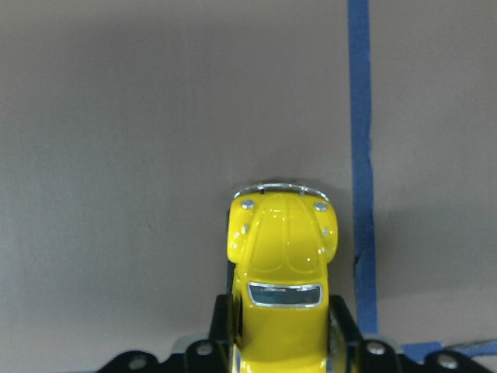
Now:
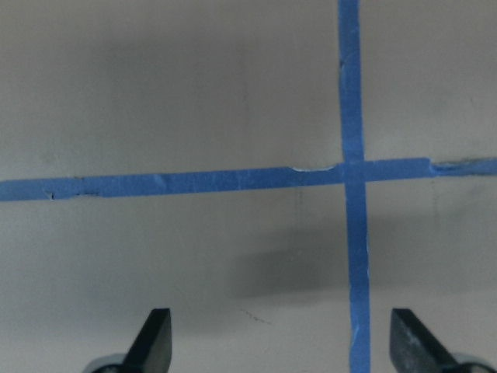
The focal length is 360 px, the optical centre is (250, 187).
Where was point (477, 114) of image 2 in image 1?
[485, 297]
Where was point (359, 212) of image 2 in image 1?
out of view
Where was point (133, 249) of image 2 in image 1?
out of view
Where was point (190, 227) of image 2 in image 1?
out of view
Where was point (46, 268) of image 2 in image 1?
out of view
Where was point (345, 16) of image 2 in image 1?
[360, 213]
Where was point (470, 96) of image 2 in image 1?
[479, 281]
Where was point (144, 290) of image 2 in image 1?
out of view
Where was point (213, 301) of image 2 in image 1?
out of view
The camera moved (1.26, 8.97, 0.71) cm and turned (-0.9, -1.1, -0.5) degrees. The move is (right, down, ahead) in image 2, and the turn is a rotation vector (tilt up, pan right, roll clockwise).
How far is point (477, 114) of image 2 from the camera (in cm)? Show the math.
Match in image 1: (485, 297)
Lens distortion: small
With the camera's turn undone = (485, 297) rotated by (0.9, 1.1, 0.5) degrees = (493, 294)
Disparity in y = 294 - 114 = 180 px
Pixels from centre = 294 - 187 = 107 px
Depth = (focal length * move down - pixels from centre * move ahead) / disparity = (360 * 8.97 - 107 * 0.71) / 180 = (3229.2 - 75.97) / 180 = 3153.23 / 180 = 17.5 cm
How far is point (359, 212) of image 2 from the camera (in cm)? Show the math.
Match in image 1: out of view, so can't triangulate
Estimated depth: about 17.7 cm
